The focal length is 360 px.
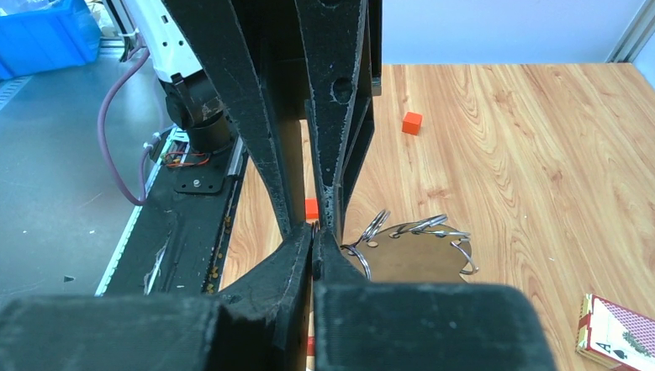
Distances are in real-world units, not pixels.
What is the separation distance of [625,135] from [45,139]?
37.65 inches

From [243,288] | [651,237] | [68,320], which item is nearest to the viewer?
[68,320]

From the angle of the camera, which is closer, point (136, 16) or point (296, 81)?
point (296, 81)

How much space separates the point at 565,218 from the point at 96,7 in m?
1.01

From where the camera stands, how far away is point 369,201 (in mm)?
508

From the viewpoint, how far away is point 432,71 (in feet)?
2.29

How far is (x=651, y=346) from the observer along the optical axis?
1.177 feet

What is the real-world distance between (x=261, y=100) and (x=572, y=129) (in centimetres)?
62.9

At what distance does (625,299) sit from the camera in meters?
0.41

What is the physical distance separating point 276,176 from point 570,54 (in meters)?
0.85

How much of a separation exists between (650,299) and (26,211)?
0.81 meters

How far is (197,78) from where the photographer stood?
458 mm

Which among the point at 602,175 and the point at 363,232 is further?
the point at 602,175

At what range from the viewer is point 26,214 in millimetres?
506

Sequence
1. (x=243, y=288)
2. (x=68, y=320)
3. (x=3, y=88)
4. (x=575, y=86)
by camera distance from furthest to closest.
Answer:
(x=3, y=88) → (x=575, y=86) → (x=243, y=288) → (x=68, y=320)

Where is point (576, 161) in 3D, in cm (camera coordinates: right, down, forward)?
(37.9, -3.7, 54.4)

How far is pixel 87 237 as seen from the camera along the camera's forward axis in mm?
481

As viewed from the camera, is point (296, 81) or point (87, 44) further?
point (87, 44)

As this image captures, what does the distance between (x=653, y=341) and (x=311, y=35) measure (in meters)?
0.47

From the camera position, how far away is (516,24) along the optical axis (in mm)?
710

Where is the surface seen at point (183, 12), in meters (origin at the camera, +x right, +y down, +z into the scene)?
(-0.043, -0.052, 0.109)

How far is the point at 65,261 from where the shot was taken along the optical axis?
0.46 m

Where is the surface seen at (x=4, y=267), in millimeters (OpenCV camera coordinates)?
(-411, 105, 455)
